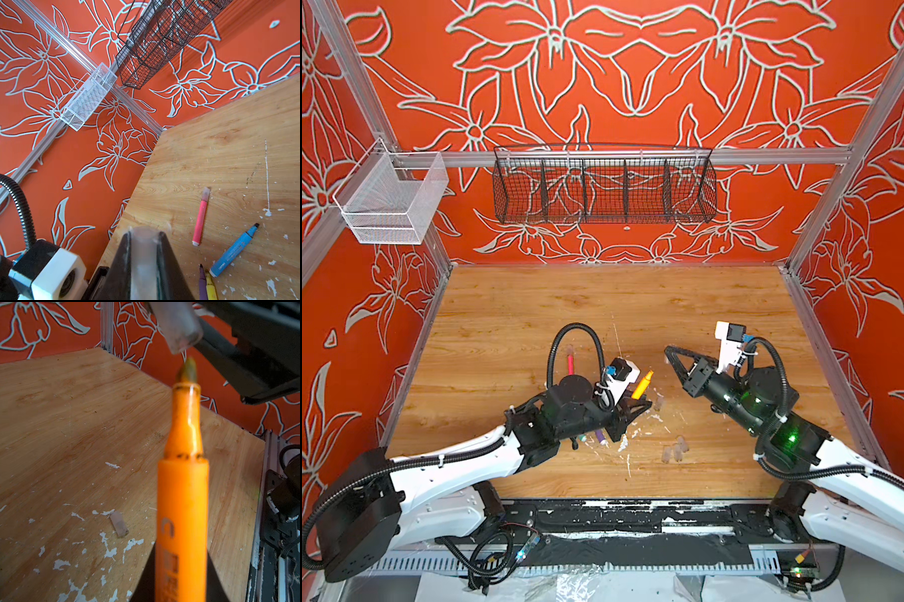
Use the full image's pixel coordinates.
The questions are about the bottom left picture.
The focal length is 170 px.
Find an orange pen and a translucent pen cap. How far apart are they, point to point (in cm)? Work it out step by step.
Orange pen: at (182, 485), depth ≈ 5.0 cm
Translucent pen cap: at (178, 325), depth ≈ 6.9 cm
Gap in the image plane ≈ 5.7 cm
Depth gap = 6.9 − 5.0 = 1.9 cm
Total distance = √(gap in the image plane² + depth gap²) = √(5.7² + 1.9²) = 6.0 cm
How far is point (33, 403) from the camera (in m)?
0.380
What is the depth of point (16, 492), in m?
0.254
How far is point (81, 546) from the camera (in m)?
0.233
